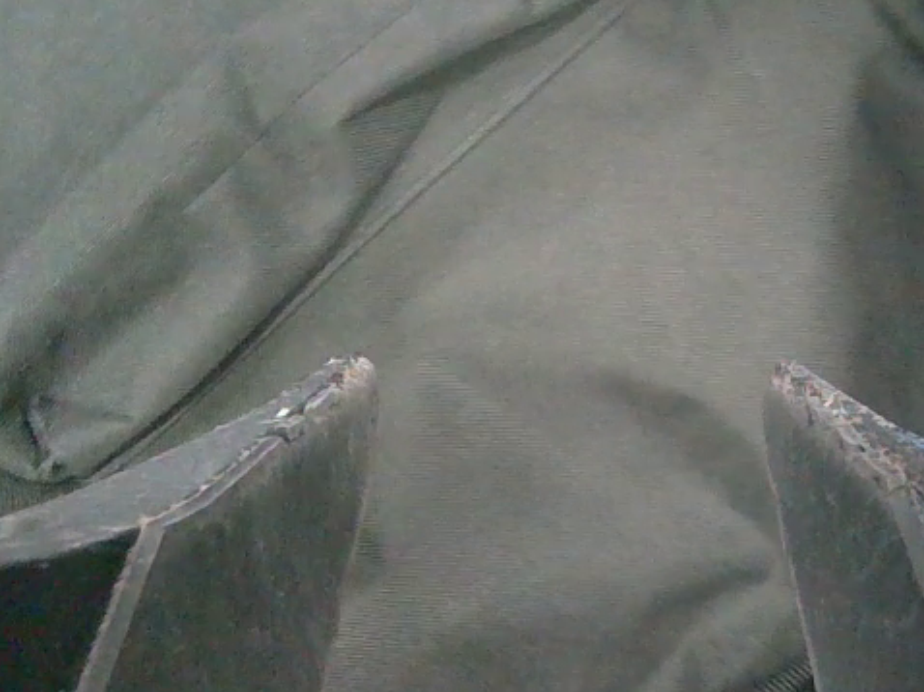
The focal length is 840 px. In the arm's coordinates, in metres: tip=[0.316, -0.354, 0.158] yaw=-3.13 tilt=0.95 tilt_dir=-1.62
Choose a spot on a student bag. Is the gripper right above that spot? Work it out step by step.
Student bag: pixel (356, 97)
Going straight down, the gripper lands at: (542, 361)
Gap right in the picture ≈ -0.049 m
Gap up in the picture ≈ 0.069 m
Picture right, in the arm's axes = (cos(yaw), sin(yaw)) = (cos(-3.13), sin(-3.13)) = (-1.000, -0.012)
Picture up, in the arm's axes = (-sin(yaw), cos(yaw)) = (0.012, -1.000)
Move = gap right * picture right + gap up * picture up = -0.049 * (-1.000, -0.012) + 0.069 * (0.012, -1.000) = (0.050, -0.068) m
Goal = tip + move = (0.316, -0.354) + (0.050, -0.068) = (0.366, -0.422) m
Distance to move = sqrt(0.050^2 + (-0.068)^2) = 0.084 m
Lined up (within 0.02 m)? 0.084 >= 0.02, so no
